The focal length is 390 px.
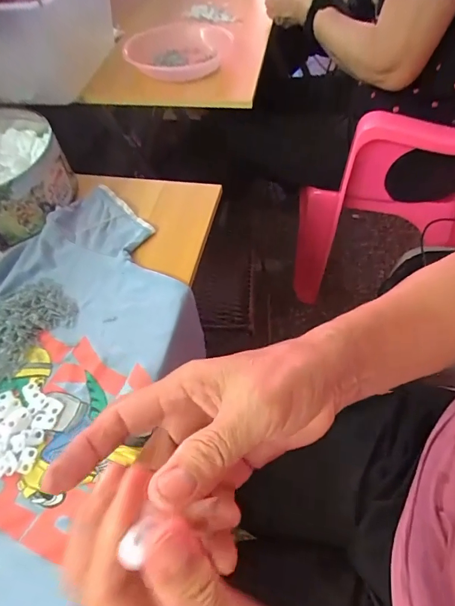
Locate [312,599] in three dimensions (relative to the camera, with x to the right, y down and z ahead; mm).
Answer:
(75, 260, 344)

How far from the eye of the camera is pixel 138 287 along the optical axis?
0.40 metres

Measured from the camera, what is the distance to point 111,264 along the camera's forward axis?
1.387 feet

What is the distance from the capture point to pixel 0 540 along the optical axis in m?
0.27

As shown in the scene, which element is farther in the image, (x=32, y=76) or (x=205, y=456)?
(x=32, y=76)

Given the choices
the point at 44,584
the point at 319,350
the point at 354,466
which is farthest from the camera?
the point at 354,466

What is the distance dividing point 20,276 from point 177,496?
1.095 feet

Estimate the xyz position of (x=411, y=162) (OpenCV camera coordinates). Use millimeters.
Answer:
(326, -249, 696)

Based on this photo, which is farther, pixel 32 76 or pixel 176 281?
pixel 32 76

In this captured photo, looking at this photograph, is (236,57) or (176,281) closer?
(176,281)

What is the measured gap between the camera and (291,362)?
210 millimetres

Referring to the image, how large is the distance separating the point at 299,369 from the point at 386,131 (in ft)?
1.85

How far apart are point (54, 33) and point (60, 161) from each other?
0.55 metres

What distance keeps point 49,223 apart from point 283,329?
639 millimetres

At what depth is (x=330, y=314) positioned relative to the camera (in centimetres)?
102.3

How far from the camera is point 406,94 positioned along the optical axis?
2.191 feet

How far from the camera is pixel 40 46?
2.754 ft

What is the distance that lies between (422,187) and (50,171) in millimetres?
658

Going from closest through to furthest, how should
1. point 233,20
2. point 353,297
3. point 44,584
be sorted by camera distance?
1. point 44,584
2. point 233,20
3. point 353,297

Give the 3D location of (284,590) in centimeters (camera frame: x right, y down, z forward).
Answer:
(5.1, 25.6, 35.0)

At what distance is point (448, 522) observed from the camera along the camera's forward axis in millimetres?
289

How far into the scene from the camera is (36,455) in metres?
0.30

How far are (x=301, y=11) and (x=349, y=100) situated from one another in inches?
7.95
